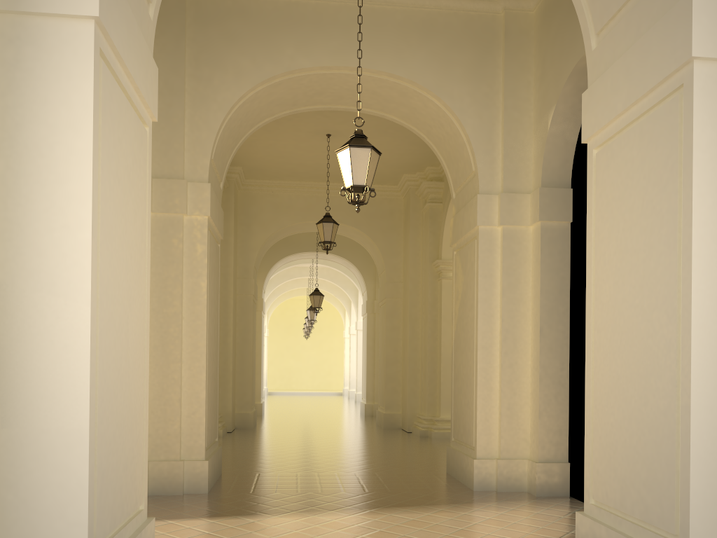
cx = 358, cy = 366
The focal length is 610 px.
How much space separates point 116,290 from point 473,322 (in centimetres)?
554

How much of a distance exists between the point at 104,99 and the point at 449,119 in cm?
589

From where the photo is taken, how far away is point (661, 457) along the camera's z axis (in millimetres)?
4118

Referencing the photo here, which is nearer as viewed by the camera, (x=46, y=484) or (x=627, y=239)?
(x=46, y=484)

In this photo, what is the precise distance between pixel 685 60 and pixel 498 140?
4.63 m

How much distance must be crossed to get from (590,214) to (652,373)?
63.6 inches

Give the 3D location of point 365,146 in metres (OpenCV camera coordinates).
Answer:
(0.07, -2.30, 6.38)

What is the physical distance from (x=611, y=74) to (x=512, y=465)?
196 inches

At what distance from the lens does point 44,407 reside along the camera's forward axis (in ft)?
11.2

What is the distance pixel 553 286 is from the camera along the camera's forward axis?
799cm

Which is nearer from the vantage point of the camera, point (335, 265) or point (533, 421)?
point (533, 421)

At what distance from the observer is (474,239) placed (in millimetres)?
8611

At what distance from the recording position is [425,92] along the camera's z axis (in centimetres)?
834

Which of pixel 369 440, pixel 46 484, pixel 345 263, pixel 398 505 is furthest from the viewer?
pixel 345 263

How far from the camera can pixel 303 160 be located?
14.6m

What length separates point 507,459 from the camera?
8231 mm

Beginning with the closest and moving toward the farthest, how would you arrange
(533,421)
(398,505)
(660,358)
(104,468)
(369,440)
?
(104,468) < (660,358) < (398,505) < (533,421) < (369,440)

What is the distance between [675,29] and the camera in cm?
396

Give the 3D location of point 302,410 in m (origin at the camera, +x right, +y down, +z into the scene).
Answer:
(-2.16, 1.69, 23.51)

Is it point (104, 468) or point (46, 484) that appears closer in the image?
point (46, 484)

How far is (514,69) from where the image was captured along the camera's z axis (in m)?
8.25

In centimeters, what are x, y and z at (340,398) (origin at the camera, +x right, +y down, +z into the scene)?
(-99, 174, 3404)

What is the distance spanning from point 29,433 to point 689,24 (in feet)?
15.2
